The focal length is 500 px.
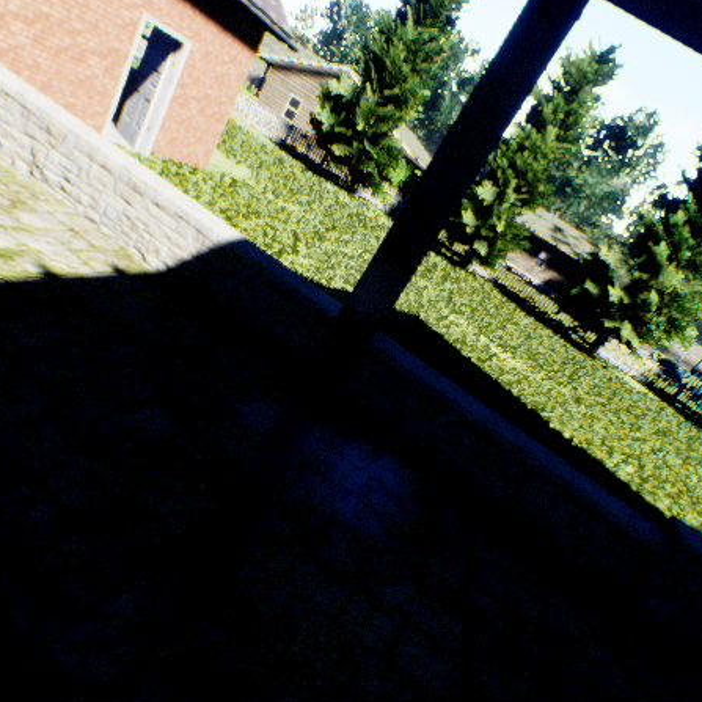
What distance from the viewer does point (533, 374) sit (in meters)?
11.9

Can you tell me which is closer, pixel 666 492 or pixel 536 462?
pixel 536 462

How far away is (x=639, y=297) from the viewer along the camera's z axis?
21039 mm

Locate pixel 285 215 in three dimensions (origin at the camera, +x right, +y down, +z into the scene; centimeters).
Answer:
(-156, -319, 1218)

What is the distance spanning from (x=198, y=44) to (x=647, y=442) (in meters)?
13.9

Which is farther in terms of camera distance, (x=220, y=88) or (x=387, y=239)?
(x=220, y=88)

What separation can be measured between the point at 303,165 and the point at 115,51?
1822cm

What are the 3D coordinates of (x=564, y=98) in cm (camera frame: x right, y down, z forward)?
(920, -1080, 2185)

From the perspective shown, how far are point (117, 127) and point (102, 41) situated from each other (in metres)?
3.22

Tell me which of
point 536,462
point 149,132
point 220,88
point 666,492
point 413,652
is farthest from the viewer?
point 220,88

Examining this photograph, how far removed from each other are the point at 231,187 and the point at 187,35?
121 inches

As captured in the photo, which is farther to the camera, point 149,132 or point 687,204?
point 687,204

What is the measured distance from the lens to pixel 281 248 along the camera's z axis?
9198mm

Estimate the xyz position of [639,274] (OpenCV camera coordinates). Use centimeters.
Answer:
(1185, -310, 2046)

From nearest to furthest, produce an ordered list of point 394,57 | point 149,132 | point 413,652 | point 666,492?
point 413,652
point 666,492
point 149,132
point 394,57

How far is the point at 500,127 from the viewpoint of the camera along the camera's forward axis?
184 cm

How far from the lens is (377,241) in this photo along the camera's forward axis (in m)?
17.1

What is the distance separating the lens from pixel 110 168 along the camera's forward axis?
5520mm

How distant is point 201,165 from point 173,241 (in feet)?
23.8

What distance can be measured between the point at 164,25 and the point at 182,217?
18.0 feet

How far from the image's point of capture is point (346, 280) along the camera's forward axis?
9834 millimetres

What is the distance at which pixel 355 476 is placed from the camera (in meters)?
4.21

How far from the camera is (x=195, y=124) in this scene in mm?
10856
